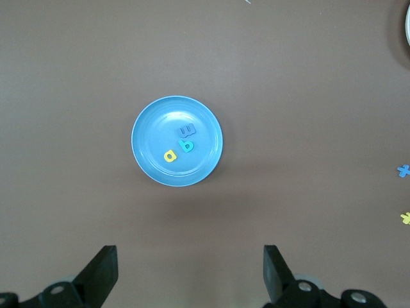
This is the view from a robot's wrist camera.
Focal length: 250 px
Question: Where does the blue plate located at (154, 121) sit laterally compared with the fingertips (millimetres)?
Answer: 105 millimetres left

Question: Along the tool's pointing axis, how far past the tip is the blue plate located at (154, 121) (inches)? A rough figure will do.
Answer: 15 inches

